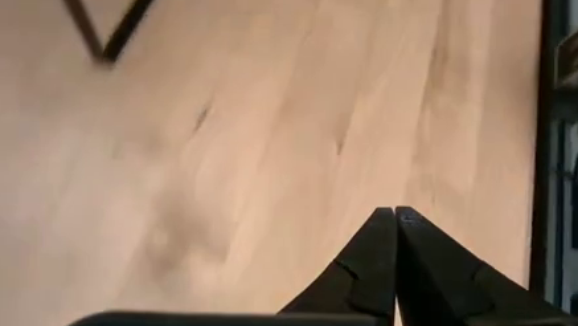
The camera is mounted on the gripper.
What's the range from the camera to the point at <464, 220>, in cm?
Approximately 27.9 centimeters.
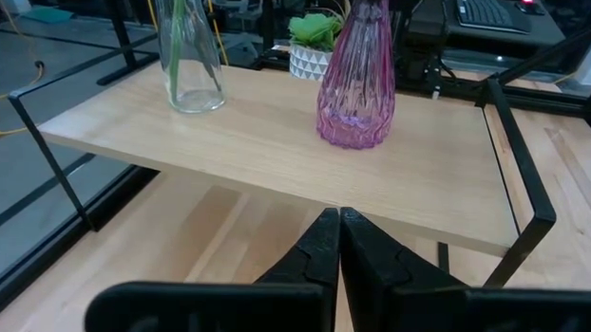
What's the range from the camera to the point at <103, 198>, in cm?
Approximately 38.7 centimeters.
